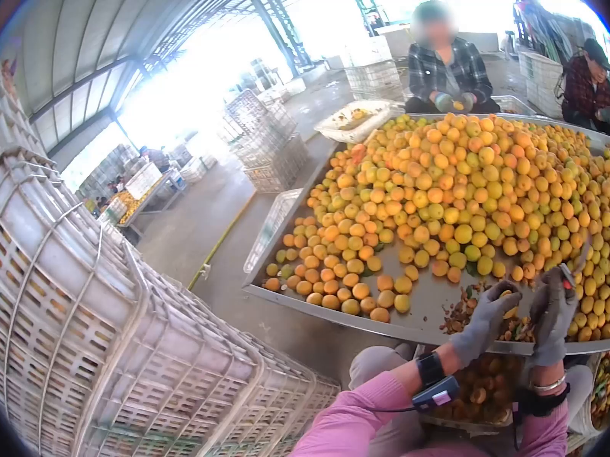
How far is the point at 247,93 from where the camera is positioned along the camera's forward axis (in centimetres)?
154.6

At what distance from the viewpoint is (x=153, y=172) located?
107.23 inches

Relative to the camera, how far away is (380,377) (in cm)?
29.9

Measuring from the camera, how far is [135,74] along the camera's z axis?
7.451 m

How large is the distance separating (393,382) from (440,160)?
541mm

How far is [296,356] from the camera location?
35.87 inches

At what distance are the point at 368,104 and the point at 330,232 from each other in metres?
0.872

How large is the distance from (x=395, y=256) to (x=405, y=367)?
34.7cm

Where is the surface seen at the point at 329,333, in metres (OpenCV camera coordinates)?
(0.105, 0.447, 0.925)

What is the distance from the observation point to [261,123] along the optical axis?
1611 millimetres

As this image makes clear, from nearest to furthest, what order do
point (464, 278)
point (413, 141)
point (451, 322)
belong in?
point (451, 322)
point (464, 278)
point (413, 141)

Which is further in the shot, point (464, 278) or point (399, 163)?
point (399, 163)

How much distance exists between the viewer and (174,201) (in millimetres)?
3185

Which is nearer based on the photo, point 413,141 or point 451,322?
point 451,322

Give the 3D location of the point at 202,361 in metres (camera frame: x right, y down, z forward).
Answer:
(-0.161, 0.207, 0.297)

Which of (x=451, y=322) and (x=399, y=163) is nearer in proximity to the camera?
(x=451, y=322)

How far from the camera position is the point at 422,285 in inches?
20.55

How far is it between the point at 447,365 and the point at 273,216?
1.072 m

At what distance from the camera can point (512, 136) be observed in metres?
0.409

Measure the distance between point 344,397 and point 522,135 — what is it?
76.2 centimetres

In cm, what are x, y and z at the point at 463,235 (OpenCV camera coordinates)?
(39.9, 1.8, 49.5)

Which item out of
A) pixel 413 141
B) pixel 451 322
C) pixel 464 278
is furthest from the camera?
pixel 413 141

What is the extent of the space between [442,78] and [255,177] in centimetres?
152.9
